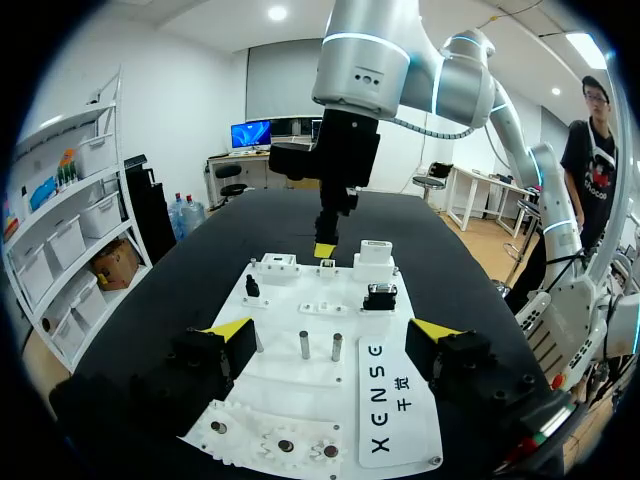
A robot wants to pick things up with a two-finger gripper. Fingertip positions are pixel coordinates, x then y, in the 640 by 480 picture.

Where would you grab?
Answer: [[364, 291], [394, 321]]

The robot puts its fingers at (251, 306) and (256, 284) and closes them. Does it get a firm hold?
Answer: Yes

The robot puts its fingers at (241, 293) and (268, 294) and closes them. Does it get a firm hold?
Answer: Yes

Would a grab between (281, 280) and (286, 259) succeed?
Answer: Yes

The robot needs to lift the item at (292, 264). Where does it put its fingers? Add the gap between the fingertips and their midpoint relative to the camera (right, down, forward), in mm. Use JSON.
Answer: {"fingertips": [[285, 281], [298, 261]], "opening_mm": 56, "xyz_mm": [-58, 41, 324]}

